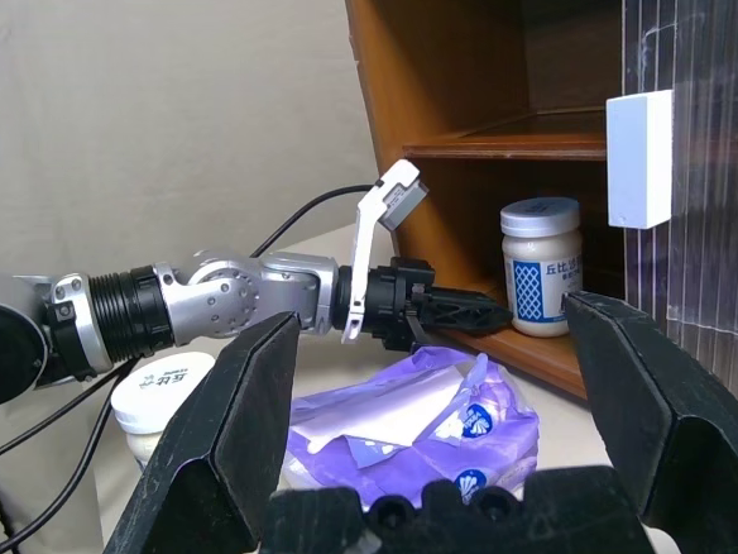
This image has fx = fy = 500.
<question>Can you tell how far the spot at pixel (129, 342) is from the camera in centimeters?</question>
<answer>29.4 cm.</answer>
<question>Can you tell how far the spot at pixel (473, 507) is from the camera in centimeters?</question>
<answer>6.0 cm.</answer>
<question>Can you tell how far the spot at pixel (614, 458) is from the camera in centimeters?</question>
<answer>8.4 cm.</answer>
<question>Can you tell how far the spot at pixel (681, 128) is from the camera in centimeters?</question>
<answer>22.0 cm.</answer>
